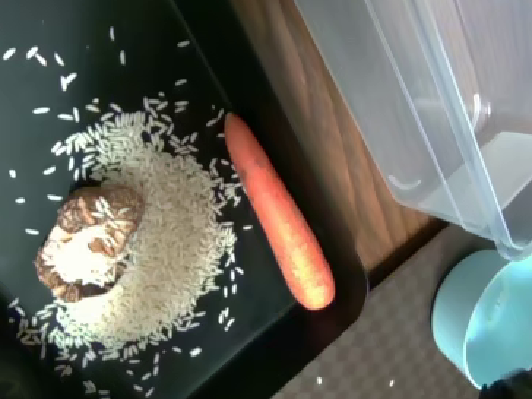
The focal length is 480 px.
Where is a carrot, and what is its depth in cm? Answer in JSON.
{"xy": [298, 252], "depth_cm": 28.8}
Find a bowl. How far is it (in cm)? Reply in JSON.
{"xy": [503, 300], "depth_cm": 43.3}
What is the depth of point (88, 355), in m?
0.268
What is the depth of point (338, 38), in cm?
26.1
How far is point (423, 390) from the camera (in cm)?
42.4
